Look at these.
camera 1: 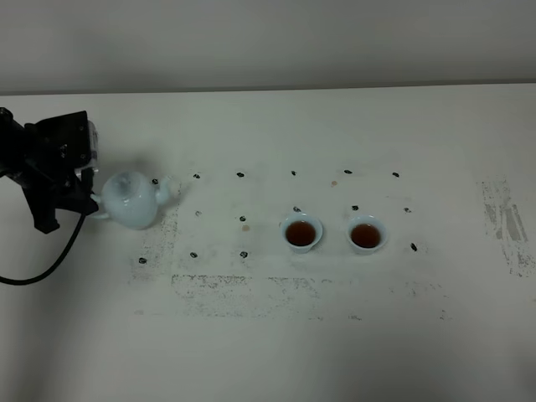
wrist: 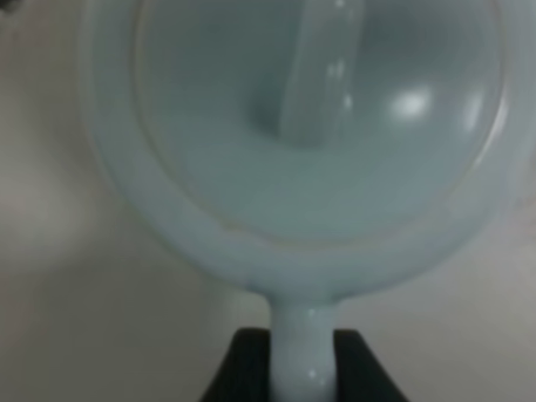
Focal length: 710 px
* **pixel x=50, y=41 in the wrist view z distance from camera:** 18.3 centimeters
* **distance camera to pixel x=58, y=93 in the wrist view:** 18.3 centimeters
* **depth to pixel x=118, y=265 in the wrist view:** 18.5 centimeters
